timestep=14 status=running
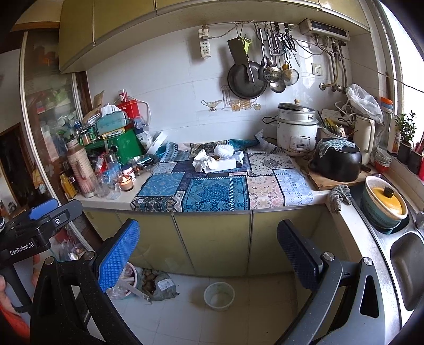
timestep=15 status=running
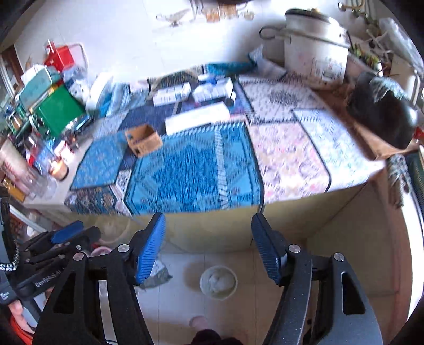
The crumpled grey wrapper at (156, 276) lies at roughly 80.0 cm from the camera.
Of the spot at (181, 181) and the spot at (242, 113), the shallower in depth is the spot at (181, 181).
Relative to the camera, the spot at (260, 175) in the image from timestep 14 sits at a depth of 69.9 cm.
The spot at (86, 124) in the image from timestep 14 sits 81.8 cm from the camera.
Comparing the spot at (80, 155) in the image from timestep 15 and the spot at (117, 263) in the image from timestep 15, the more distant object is the spot at (80, 155) in the image from timestep 15.
